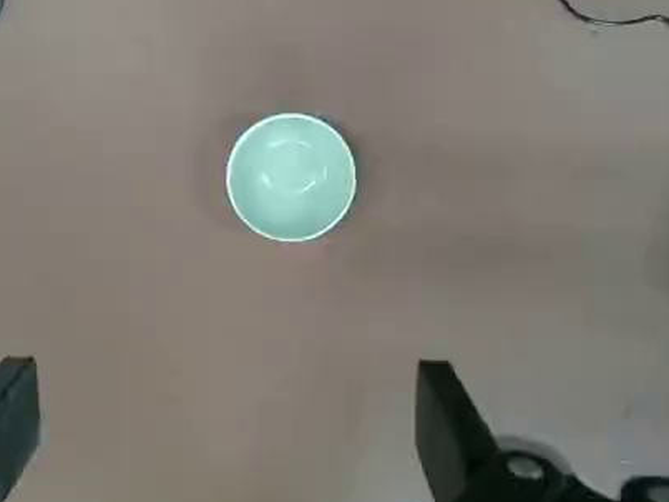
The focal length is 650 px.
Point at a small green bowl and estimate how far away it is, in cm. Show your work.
Position in the image: (289, 173)
Opposite edges: (226, 177), (356, 177)
Size in the image = 356 - 226 = 130 px
Actual size ≈ 12.4 cm
Depth = focal length × actual size / size in the image = 650 × 12.4 / 130 = 62.0 cm
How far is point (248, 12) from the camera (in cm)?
63.3
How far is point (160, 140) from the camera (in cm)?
65.3
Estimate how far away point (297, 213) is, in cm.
63.5
